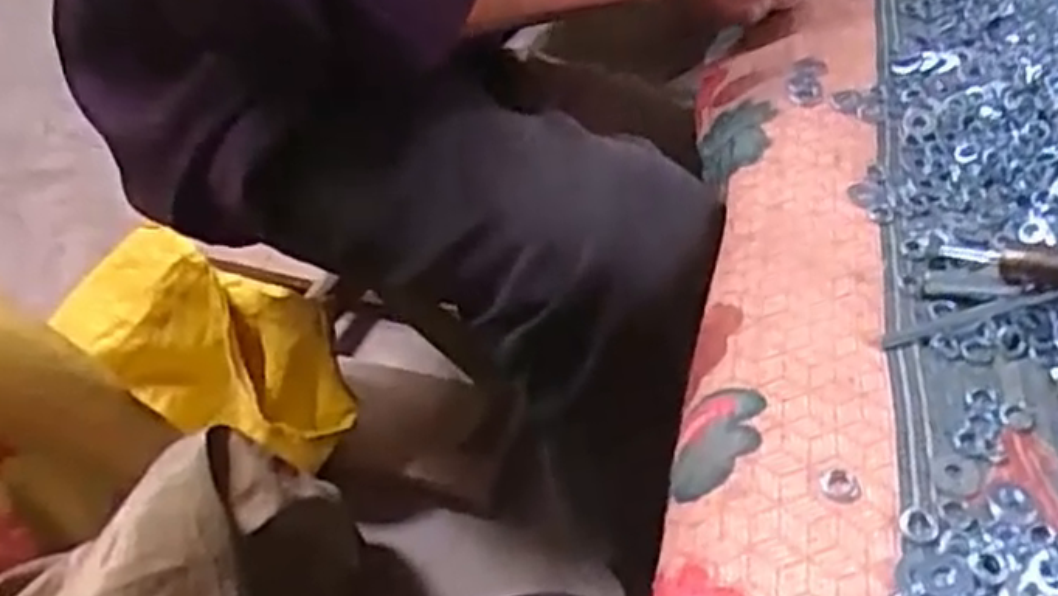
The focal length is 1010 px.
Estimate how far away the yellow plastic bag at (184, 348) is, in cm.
89.3
